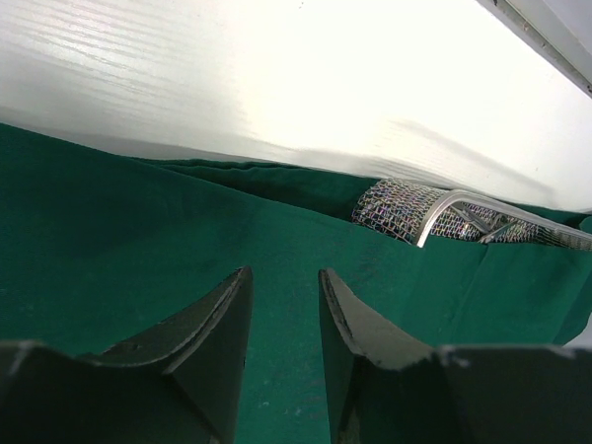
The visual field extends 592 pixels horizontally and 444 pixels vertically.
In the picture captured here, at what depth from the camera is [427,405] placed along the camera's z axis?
1.35 inches

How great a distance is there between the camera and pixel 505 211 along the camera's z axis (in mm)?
263

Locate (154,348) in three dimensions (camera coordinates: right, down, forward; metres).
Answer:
(-0.027, 0.024, 0.072)

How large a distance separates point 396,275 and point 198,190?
4.66 inches

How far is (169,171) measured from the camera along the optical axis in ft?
0.53

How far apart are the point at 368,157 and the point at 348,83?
0.177ft

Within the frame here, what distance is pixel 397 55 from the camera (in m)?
0.25

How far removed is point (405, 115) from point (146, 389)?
262 millimetres

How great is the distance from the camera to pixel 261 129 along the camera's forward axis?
213 mm

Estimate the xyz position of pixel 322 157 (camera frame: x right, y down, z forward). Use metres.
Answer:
(0.016, -0.040, 0.245)

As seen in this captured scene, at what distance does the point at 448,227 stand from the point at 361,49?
19.0cm

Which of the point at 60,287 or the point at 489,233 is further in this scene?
the point at 489,233

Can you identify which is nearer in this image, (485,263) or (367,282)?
(367,282)

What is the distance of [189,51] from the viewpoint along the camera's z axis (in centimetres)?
17.8

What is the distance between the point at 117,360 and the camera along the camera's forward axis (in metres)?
0.06

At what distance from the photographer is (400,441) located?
0.04m

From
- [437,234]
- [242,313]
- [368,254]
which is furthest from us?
[437,234]

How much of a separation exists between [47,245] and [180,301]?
0.06m

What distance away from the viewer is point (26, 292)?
0.497 feet

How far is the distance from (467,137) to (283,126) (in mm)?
186

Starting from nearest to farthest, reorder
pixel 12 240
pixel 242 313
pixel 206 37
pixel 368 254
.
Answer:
pixel 242 313
pixel 12 240
pixel 206 37
pixel 368 254

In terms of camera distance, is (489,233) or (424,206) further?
(489,233)

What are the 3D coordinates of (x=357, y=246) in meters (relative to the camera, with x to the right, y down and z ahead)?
(0.033, 0.013, 0.207)
